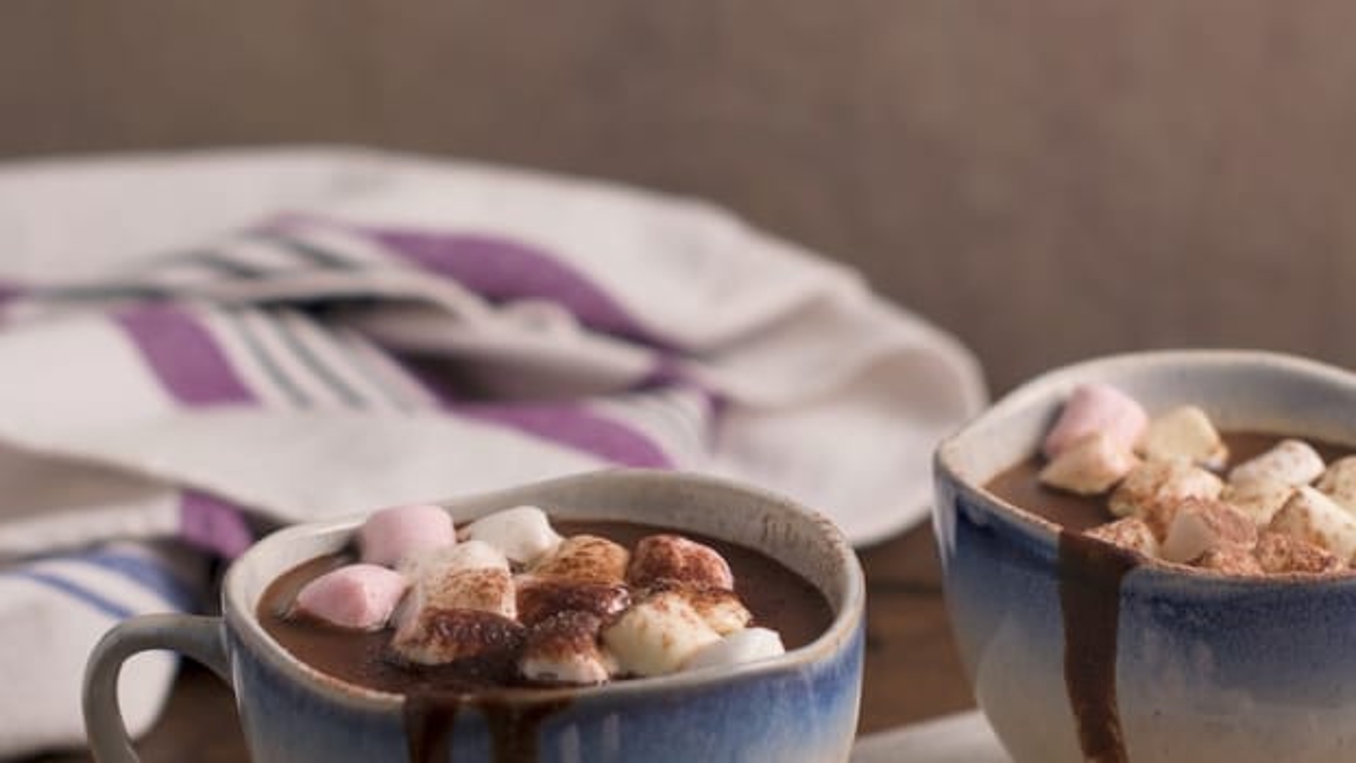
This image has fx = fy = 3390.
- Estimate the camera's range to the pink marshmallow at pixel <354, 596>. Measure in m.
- About 0.552 m.
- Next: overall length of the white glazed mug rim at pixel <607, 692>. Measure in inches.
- About 4.0 in.
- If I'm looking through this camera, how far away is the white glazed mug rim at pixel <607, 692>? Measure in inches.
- About 20.2 in.
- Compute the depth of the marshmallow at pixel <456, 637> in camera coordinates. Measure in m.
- About 0.536 m.
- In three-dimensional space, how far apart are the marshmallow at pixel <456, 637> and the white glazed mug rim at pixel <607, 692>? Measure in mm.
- About 34 mm.
